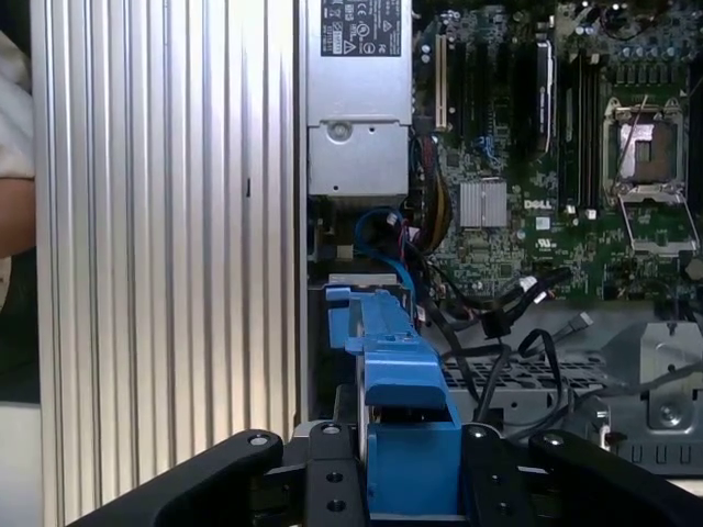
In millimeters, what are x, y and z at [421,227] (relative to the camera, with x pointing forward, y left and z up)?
(364, -58, 34)

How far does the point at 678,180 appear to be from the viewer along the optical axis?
40.9 centimetres

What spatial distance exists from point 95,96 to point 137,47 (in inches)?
2.60

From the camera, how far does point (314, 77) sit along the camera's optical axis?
268 millimetres

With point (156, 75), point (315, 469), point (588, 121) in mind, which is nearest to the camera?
point (315, 469)

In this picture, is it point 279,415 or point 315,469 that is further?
point 279,415

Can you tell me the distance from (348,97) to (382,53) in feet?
0.113

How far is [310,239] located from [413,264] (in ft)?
0.311

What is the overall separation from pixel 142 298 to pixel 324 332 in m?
0.248

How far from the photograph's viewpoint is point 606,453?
0.102 meters

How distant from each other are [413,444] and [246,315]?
367mm

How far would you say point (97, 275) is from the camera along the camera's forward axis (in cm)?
44.7

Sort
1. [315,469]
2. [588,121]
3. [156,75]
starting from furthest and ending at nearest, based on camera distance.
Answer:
1. [156,75]
2. [588,121]
3. [315,469]

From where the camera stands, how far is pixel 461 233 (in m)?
0.415

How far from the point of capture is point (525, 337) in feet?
1.419

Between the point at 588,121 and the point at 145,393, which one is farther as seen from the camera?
the point at 145,393

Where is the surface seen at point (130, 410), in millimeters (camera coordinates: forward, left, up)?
(451, 233, -148)

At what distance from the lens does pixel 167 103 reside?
0.442 meters

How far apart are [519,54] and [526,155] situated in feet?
0.349

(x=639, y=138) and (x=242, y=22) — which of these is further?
(x=242, y=22)

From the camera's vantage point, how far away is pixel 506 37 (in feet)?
1.336

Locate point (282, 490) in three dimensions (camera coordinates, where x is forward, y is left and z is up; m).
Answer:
(0.104, 0.017, -0.053)

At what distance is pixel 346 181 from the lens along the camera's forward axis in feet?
0.894
